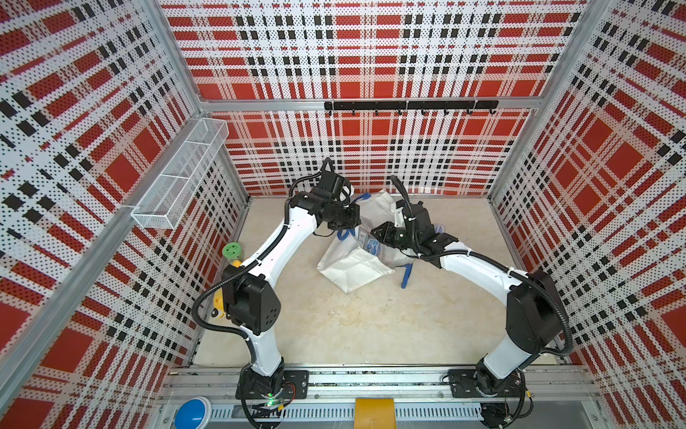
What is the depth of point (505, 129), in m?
1.011
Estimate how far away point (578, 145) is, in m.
0.788
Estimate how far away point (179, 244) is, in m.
0.829
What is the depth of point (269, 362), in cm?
62.1
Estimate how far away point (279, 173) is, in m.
1.188
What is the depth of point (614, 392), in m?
0.690
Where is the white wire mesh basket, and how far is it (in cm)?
(162, 206), 69.5 cm
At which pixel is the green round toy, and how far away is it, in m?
(232, 250), 0.995 m
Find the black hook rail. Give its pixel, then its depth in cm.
(376, 105), 89.0 cm
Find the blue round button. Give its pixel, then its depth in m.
(198, 407), 0.702 m
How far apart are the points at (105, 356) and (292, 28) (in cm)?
95.0
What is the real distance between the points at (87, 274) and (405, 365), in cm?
80.4
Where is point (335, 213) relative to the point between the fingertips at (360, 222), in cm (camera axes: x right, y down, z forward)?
-6.7, -2.5, -14.6
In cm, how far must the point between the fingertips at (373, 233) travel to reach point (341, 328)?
32.5
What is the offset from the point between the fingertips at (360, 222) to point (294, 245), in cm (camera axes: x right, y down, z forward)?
-14.1, 4.7, -29.2
